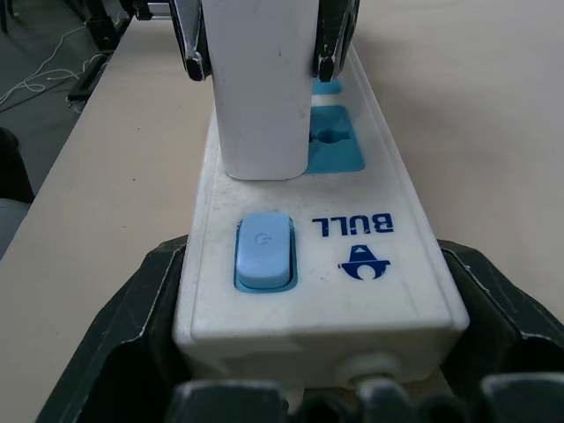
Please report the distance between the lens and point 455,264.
Approximately 74 millimetres.

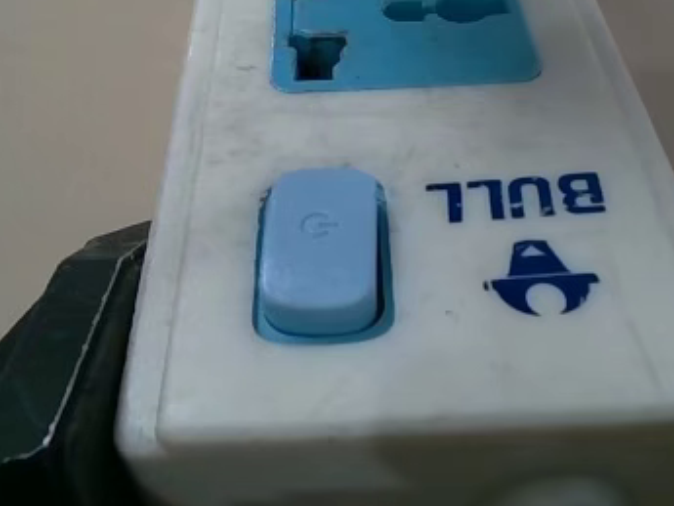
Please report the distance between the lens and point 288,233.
Approximately 68 millimetres.

